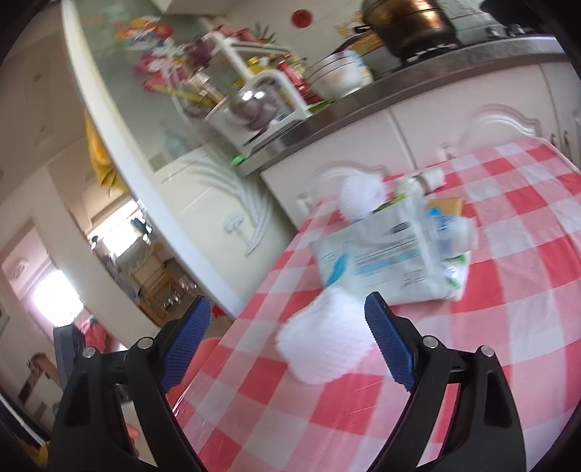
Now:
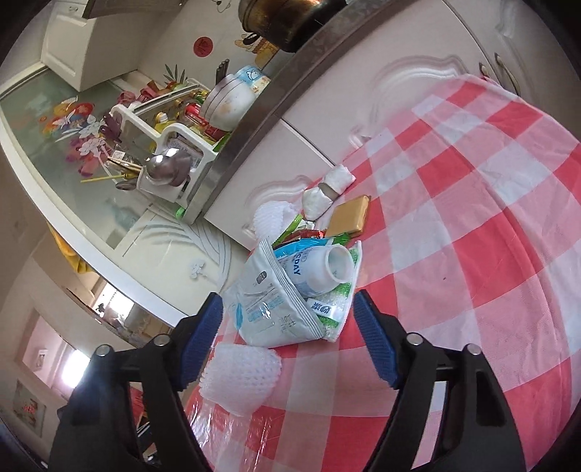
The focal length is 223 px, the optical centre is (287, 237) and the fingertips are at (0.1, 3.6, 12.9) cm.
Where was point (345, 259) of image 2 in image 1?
[472, 233]
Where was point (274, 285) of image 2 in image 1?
[414, 237]
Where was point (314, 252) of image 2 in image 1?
[457, 218]
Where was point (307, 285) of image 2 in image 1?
[449, 243]
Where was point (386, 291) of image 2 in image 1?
[488, 270]
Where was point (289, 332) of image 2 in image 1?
[410, 289]
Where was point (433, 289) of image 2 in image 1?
[525, 273]
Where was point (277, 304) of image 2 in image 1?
[409, 258]
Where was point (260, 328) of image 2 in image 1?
[369, 283]
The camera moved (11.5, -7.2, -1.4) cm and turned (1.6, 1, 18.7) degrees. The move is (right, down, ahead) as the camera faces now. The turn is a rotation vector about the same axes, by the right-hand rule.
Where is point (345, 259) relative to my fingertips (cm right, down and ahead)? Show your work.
Same point in image 1: (472, 233)
Lens distortion: too large to triangulate
Depth by eye ~ 17.3 cm
Right of the camera = (x - centre x) * depth / focal length = (345 - 287) * 17.3 / 223 = 4.5 cm
Down from the camera = (y - centre y) * depth / focal length = (259 - 237) * 17.3 / 223 = 1.7 cm
Offset = (right, down, depth) - fingertips = (4.5, 1.7, 17.3) - (0.1, 3.6, 12.9) = (4.4, -1.9, 4.4) cm
Is that point where the fingertips would close? no
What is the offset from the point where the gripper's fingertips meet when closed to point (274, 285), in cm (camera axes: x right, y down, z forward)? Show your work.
Same point in image 1: (414, 237)
Lens distortion: too large to triangulate
Depth by eye ~ 19.0 cm
Right of the camera = (x - centre x) * depth / focal length = (274 - 287) * 19.0 / 223 = -1.1 cm
Down from the camera = (y - centre y) * depth / focal length = (285 - 237) * 19.0 / 223 = 4.1 cm
Offset = (right, down, depth) - fingertips = (-1.1, 4.1, 19.0) - (0.1, 3.6, 12.9) = (-1.2, 0.5, 6.1) cm
Is that point where the fingertips would close? no
